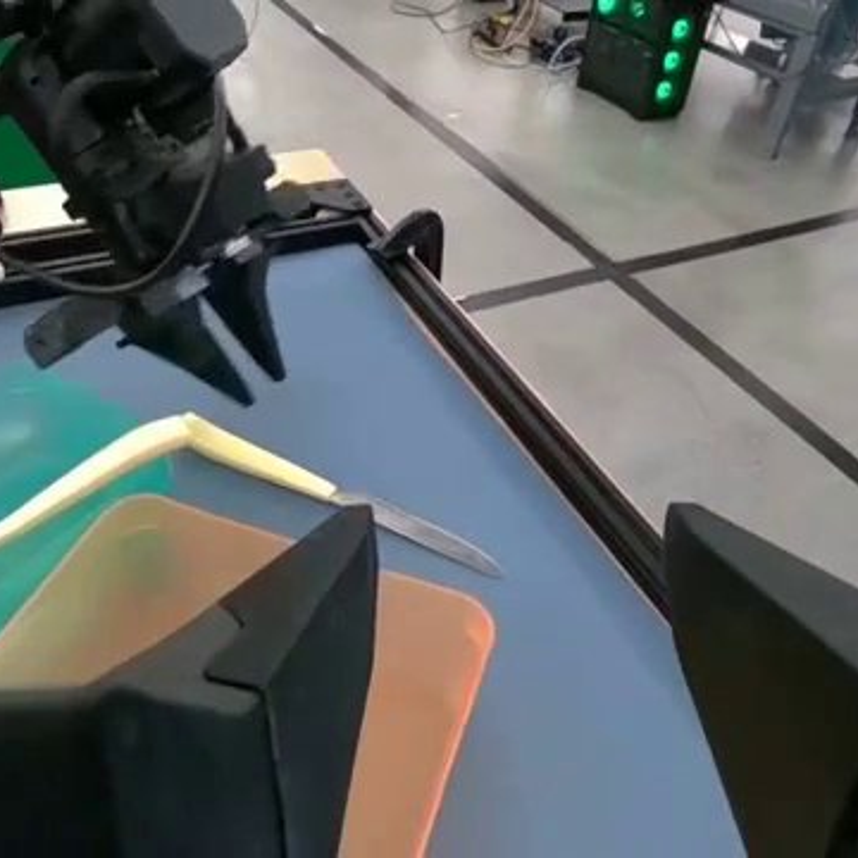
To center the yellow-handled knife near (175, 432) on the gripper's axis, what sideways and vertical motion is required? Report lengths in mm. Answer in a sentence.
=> The sideways and vertical offset from the gripper's axis to the yellow-handled knife near (175, 432) is 171 mm to the left and 112 mm down.
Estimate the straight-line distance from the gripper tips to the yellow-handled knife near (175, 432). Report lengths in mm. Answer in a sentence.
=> Measured from the fingertips, the yellow-handled knife near (175, 432) is 394 mm away.
